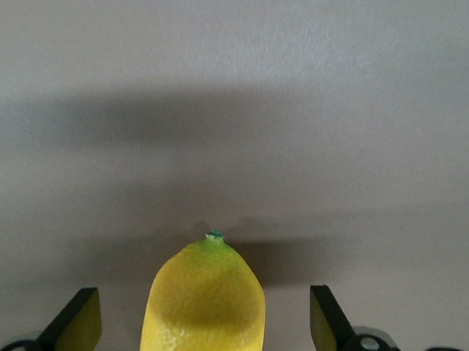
Current distance from fingertips to the lemon at (206, 316)? Answer: That's about 2.2 centimeters.
